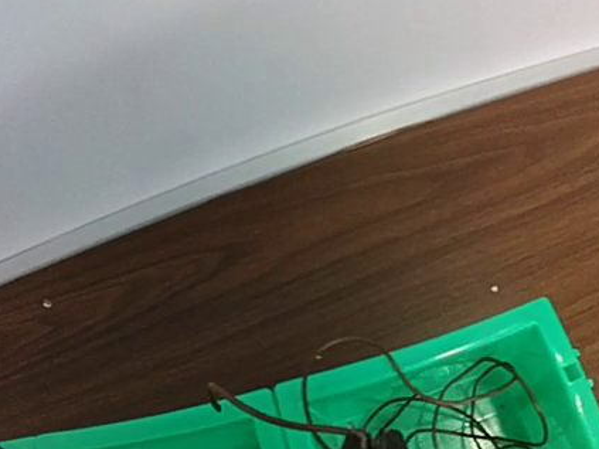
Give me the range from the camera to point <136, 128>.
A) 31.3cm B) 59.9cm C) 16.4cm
A
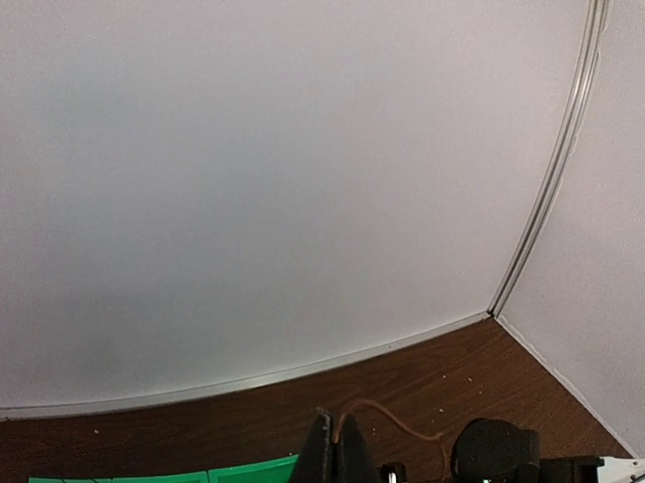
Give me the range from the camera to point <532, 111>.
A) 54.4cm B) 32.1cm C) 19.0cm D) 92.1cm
A
